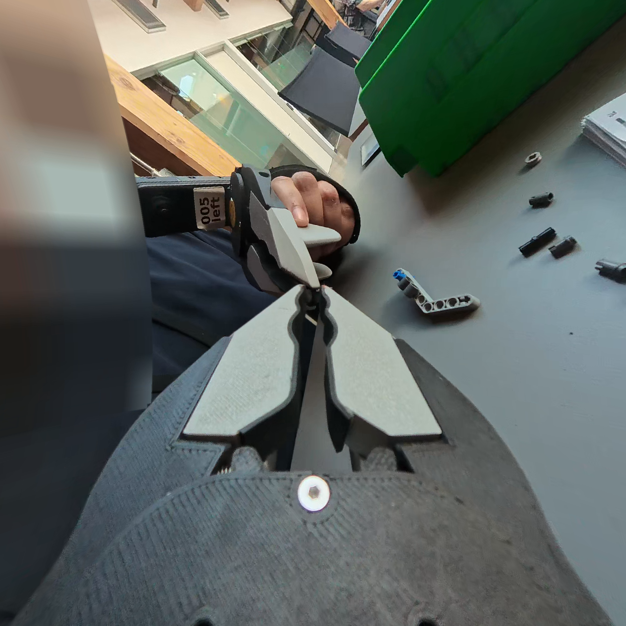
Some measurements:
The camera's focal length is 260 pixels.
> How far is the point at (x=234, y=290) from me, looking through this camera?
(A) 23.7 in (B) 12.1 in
B
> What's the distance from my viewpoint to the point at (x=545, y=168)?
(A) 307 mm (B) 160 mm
B
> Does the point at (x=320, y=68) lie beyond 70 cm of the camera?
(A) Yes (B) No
A
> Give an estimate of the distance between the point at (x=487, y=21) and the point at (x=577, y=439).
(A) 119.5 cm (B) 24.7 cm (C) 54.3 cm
B
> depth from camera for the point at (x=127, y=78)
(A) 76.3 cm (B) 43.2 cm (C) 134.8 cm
A
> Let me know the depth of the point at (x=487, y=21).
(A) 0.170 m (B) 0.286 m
A
